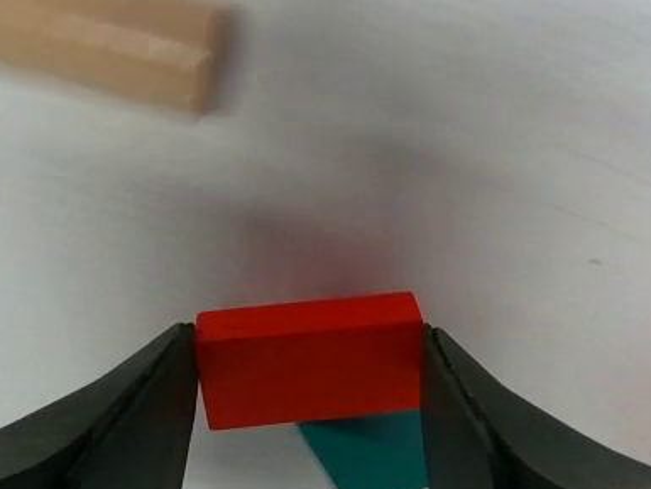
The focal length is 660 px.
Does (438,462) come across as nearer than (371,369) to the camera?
Yes

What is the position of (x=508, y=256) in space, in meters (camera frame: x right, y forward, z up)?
(0.047, 0.169, -0.003)

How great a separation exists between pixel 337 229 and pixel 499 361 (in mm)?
60

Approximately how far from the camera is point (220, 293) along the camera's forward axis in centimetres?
17.3

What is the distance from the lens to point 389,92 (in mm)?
153

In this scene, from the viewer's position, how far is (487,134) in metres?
0.16

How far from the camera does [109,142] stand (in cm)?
15.8

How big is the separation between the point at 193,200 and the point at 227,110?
0.02 meters

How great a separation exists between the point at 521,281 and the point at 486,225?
0.063 ft

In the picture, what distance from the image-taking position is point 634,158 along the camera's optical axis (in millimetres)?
159

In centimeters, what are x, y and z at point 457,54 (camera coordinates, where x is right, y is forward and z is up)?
(3.0, 15.0, 4.3)

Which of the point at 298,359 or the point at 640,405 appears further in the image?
the point at 640,405

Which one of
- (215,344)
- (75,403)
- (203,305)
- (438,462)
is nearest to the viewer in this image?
(75,403)

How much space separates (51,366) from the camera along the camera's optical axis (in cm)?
18.1

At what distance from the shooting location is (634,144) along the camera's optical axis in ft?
0.52

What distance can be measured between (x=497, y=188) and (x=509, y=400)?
0.242 ft

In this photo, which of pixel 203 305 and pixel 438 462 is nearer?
pixel 438 462

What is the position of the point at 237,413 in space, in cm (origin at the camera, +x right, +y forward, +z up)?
(-2.0, 14.9, -3.8)

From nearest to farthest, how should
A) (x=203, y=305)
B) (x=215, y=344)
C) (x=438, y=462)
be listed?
1. (x=438, y=462)
2. (x=215, y=344)
3. (x=203, y=305)

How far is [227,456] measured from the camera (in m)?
0.19

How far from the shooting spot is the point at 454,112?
6.11 inches

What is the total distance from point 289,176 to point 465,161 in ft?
0.14

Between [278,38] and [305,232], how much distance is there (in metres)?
0.05
